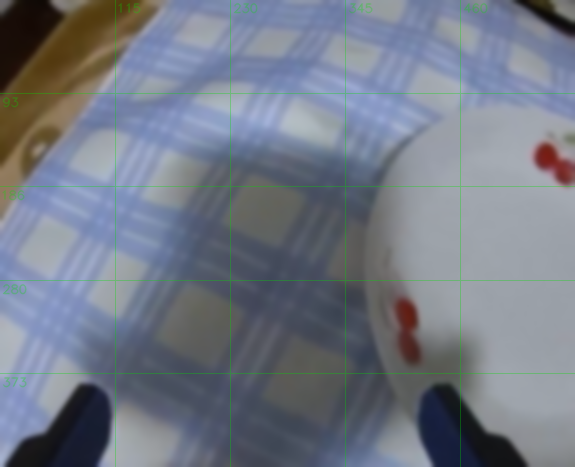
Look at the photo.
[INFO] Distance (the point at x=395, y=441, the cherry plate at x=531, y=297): 9.2 cm
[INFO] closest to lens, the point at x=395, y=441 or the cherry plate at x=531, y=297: the point at x=395, y=441
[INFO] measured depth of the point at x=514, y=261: 19.8 cm
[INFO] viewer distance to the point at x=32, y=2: 83.8 cm
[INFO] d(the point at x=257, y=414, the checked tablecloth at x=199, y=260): 7.1 cm
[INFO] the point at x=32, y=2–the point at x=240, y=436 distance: 107.6 cm
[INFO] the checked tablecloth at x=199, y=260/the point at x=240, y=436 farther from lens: the checked tablecloth at x=199, y=260
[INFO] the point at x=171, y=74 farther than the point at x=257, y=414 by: 8.3 cm
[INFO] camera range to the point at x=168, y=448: 16.7 cm
